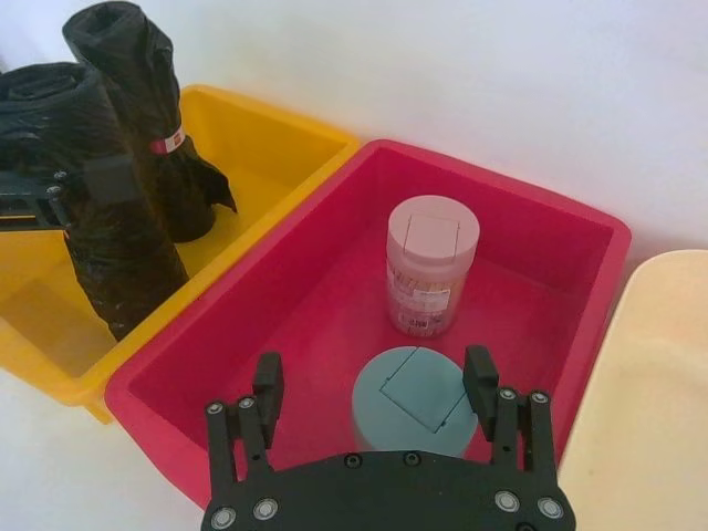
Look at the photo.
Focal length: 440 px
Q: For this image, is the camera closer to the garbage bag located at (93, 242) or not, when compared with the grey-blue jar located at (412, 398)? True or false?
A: False.
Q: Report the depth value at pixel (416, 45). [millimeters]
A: 269 mm.
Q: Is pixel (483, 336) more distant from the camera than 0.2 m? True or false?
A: True.
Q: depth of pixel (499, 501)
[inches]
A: 3.9 in.
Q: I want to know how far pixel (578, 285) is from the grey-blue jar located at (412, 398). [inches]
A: 6.8 in.
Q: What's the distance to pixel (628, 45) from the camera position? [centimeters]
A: 20.9 cm.
